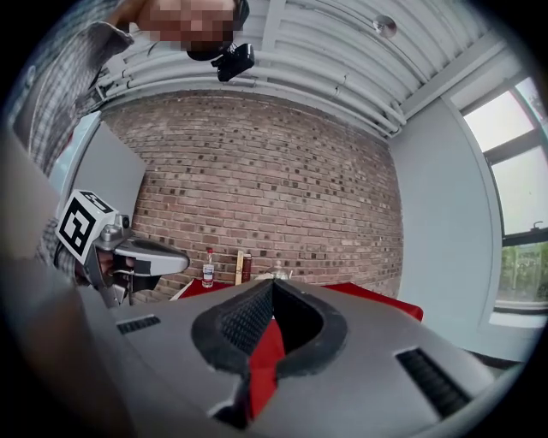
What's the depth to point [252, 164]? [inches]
36.5 in
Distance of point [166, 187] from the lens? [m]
0.775 m
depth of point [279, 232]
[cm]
89.6 cm
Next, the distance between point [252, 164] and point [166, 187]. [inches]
26.0 in
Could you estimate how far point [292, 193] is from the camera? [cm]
95.6 cm
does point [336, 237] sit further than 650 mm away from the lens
yes
